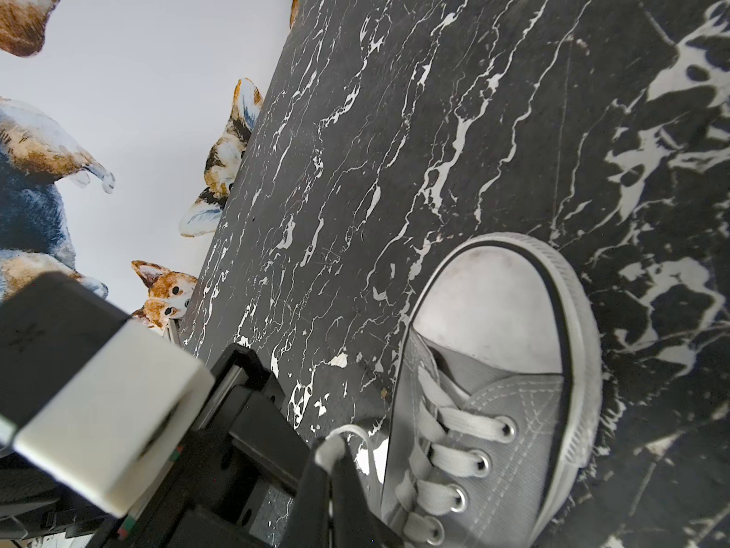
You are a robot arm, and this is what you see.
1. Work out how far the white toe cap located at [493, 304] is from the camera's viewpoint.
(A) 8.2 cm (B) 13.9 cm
(B) 13.9 cm
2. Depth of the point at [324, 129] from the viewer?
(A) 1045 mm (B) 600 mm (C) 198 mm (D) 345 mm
(D) 345 mm
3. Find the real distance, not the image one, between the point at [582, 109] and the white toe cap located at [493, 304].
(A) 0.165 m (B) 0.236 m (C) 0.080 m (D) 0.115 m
(D) 0.115 m
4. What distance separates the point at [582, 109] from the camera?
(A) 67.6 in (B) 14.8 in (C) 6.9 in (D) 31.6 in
(C) 6.9 in
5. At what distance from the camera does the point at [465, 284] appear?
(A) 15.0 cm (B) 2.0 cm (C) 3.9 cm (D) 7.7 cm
(A) 15.0 cm
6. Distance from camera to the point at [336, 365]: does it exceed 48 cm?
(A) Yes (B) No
(B) No
